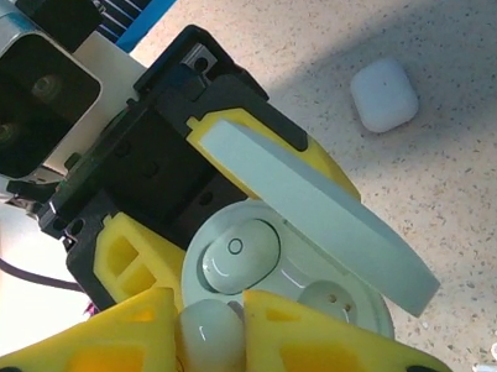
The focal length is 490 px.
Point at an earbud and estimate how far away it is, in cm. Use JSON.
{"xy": [245, 253], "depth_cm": 12.1}
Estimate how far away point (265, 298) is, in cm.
8.5
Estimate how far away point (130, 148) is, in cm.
17.0
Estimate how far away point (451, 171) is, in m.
0.336
